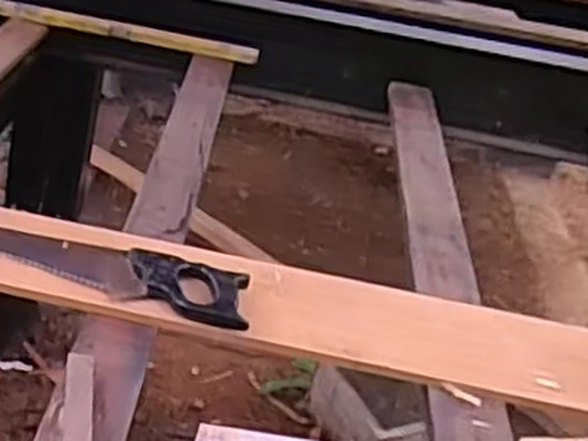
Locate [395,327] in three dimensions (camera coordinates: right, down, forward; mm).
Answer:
(123, 141, 1208)

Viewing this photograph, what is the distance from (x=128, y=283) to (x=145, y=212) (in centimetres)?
27.7

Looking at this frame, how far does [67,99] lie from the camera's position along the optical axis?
2.374 metres

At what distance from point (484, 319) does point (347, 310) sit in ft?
0.684

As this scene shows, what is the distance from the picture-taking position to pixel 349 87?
2408 mm

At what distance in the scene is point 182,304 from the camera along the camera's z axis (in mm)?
1122

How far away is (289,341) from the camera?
1119 mm

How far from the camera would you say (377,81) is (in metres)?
2.389

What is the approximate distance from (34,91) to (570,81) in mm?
1315

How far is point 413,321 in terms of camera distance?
4.079 feet

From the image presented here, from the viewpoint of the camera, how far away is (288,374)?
2.544m

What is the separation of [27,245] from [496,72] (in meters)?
1.488

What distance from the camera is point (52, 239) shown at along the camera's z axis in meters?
1.196

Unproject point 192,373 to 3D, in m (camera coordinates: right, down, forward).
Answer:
(-0.282, 0.428, 2.464)

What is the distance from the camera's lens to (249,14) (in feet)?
7.904

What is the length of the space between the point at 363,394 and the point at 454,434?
1.156 metres

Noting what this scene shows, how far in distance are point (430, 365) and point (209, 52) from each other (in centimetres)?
125.7

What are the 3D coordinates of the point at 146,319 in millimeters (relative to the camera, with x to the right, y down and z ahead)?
(-185, 124, 1101)
